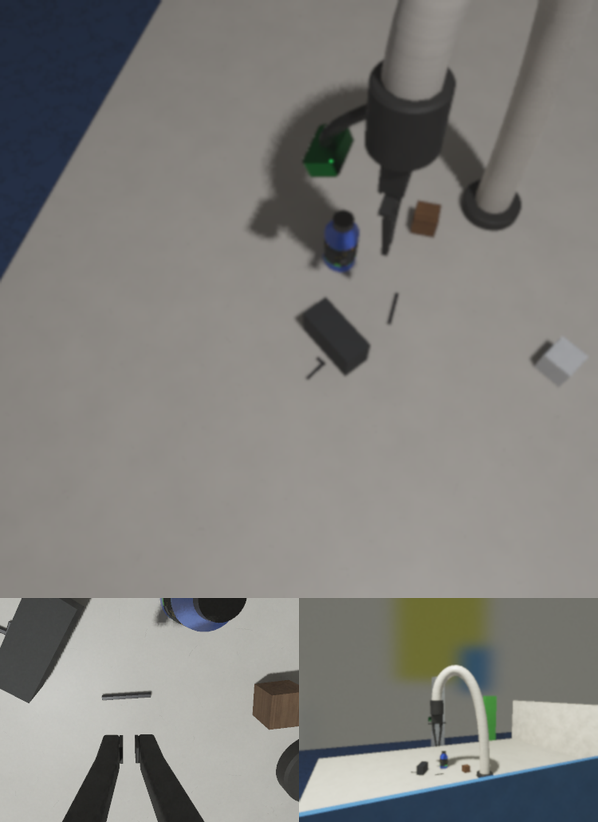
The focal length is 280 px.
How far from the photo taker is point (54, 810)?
34.5 centimetres

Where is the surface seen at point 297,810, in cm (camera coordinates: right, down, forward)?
(19.2, 13.1, 38.3)

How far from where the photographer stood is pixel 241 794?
1.194 feet

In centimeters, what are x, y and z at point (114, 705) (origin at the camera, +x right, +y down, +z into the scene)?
(-3.9, -0.5, 29.8)

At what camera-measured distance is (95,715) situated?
30.1cm

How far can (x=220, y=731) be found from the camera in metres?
0.325

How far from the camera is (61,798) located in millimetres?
339

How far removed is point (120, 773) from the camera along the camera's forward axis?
0.333 m

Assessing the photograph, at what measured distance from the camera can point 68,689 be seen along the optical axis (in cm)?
28.6

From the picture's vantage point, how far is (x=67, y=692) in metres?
0.287

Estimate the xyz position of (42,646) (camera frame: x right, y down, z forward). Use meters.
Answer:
(-0.087, -0.052, 0.219)

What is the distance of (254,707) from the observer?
1.025 ft
